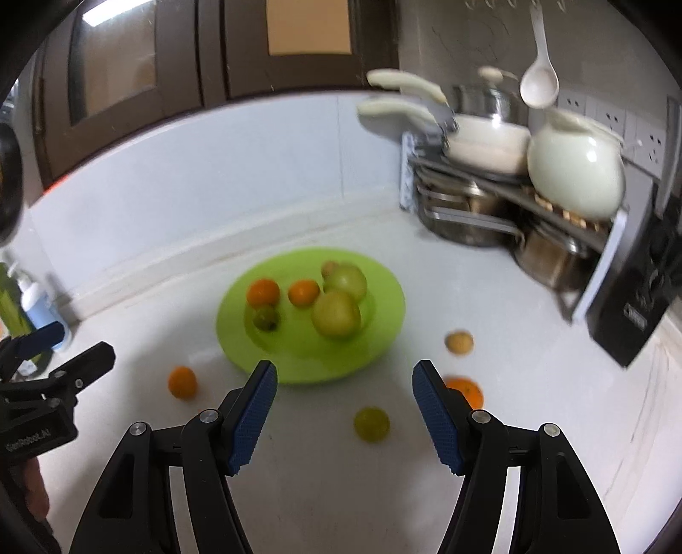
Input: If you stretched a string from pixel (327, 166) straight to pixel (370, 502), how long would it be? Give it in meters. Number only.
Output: 0.477
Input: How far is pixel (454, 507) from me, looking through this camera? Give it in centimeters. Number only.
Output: 13.9
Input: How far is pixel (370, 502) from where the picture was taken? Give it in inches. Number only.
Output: 6.0
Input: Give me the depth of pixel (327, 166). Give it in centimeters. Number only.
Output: 43.0
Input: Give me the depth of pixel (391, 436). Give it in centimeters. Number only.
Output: 19.6
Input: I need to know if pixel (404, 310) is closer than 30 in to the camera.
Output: yes
